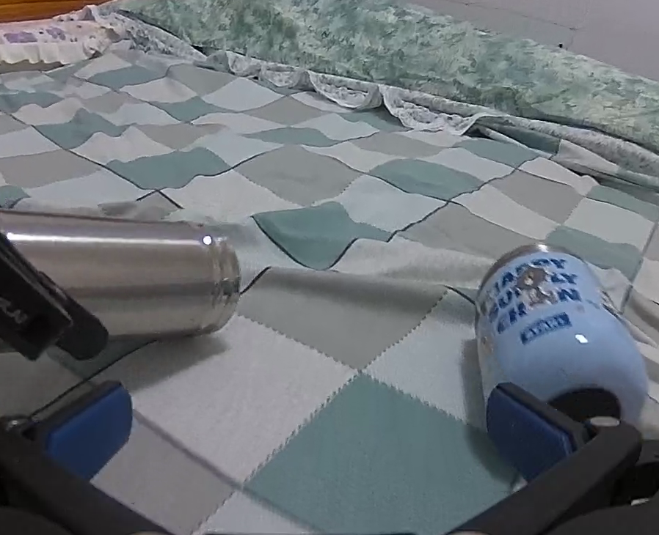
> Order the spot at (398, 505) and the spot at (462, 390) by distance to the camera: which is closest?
The closer one is the spot at (398, 505).
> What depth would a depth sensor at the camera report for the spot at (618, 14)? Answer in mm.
Roughly 1605 millimeters.
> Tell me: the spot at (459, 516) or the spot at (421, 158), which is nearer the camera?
The spot at (459, 516) is nearer.
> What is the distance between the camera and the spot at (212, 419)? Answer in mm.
It's 248 millimeters away.
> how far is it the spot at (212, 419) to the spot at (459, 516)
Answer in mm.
Straight line: 122 millimeters.
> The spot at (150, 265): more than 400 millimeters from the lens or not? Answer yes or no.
no
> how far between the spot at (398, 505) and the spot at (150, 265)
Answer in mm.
Looks like 154 millimeters.
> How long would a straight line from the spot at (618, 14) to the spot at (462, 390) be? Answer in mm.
Straight line: 1893 millimeters.
